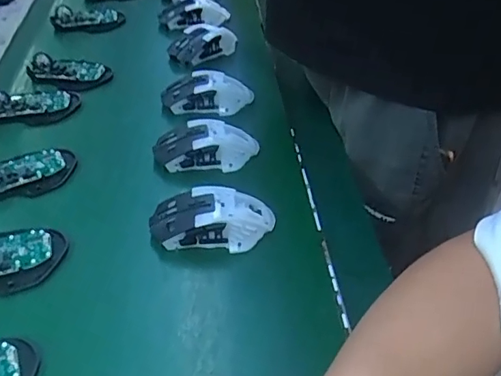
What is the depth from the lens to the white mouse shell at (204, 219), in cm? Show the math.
Edges: (149, 218), (275, 224)
Physical span parallel to the image plane ≈ 12.0 cm
Span in pixels = √((275 − 149)² + (224 − 218)²) = 126 px
Focal length ≈ 510 px
Distance from the camera = focal length × physical span ÷ span in pixels = 510 × 12.0 ÷ 126 = 48.6 cm
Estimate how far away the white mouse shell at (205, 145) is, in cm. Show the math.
Edges: (153, 145), (259, 145)
Physical span parallel to the image plane ≈ 11.9 cm
Span in pixels = 259 − 153 = 106 px
Distance from the camera = focal length × physical span ÷ span in pixels = 510 × 11.9 ÷ 106 = 57.3 cm
